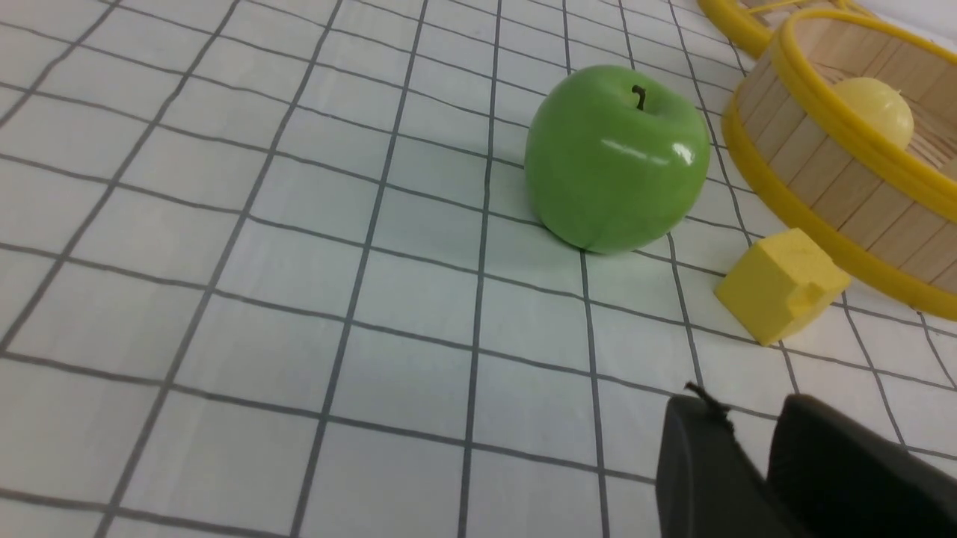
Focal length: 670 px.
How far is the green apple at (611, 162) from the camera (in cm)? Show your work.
True size ~ 7.7 cm
Opposite edges: (569, 242), (656, 81)
Apparent size = sqrt((656 - 569)**2 + (242 - 81)**2) = 183 px
Distance = focal length * true size / apparent size = 670 * 7.7 / 183 = 28.2 cm
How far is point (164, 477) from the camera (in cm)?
18.8
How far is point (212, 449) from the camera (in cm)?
19.7
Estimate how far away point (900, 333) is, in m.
0.342
